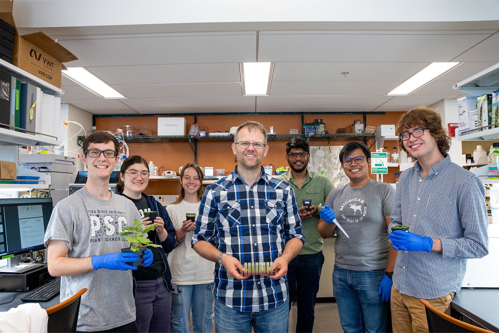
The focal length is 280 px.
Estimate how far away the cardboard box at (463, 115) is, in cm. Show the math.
Edges: (466, 96), (468, 129)
True size ≈ 23.1 cm
Size in the image = √((468 - 466)² + (129 - 96)²) = 33 px
Depth = focal length × true size / size in the image = 280 × 23.1 / 33 = 196.0 cm
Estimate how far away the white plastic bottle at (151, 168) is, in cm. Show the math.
Edges: (151, 160), (151, 176)
True size ≈ 26.7 cm
Size in the image = 176 - 160 = 16 px
Depth = focal length × true size / size in the image = 280 × 26.7 / 16 = 467.2 cm
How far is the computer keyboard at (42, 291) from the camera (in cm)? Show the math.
Edges: (21, 300), (60, 278)
True size ≈ 25.1 cm
Size in the image = √((60 - 21)² + (300 - 278)²) = 45 px
Depth = focal length × true size / size in the image = 280 × 25.1 / 45 = 156.2 cm
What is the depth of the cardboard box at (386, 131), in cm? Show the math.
Edges: (375, 131), (395, 129)
True size ≈ 32.9 cm
Size in the image = √((395 - 375)² + (131 - 129)²) = 20 px
Depth = focal length × true size / size in the image = 280 × 32.9 / 20 = 460.6 cm
